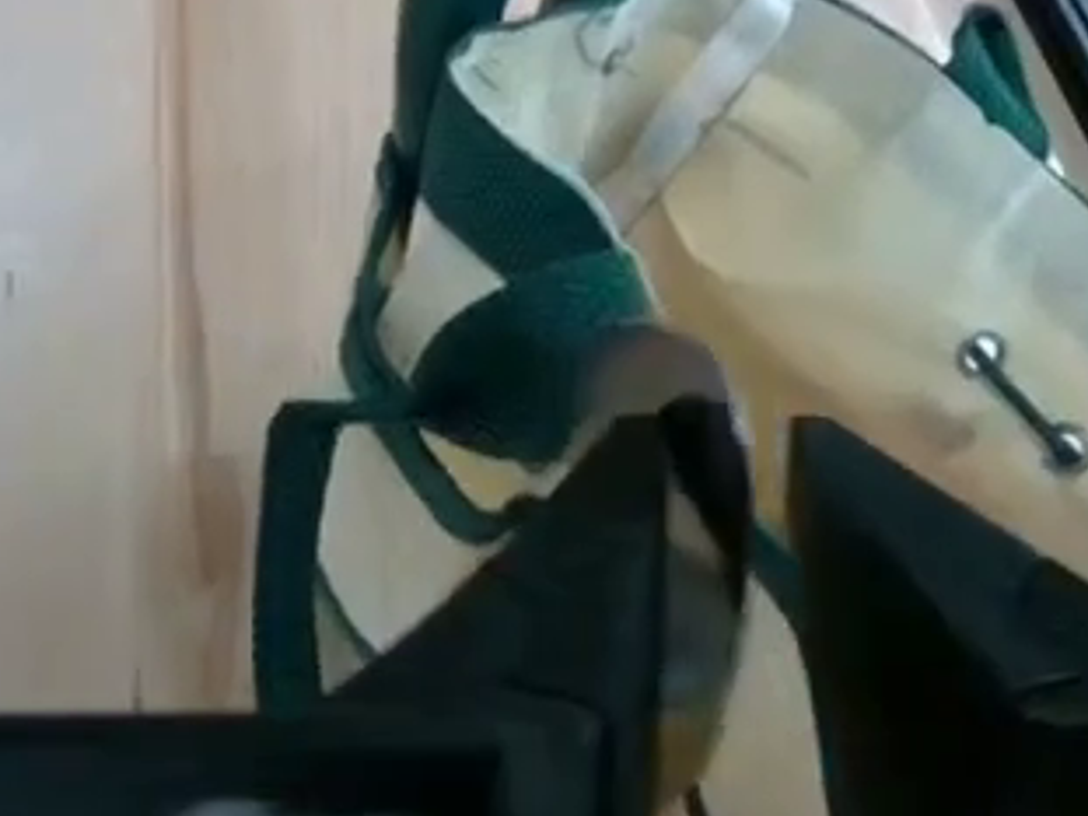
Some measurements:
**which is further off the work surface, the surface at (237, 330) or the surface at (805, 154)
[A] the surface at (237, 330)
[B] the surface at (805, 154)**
[B] the surface at (805, 154)

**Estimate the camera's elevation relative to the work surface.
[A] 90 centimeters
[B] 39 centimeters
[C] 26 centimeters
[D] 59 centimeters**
[C] 26 centimeters

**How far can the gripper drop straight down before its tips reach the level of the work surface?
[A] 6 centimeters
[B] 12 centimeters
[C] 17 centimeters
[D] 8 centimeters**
[C] 17 centimeters

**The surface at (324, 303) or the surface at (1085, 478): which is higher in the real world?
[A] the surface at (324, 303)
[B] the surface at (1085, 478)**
[B] the surface at (1085, 478)

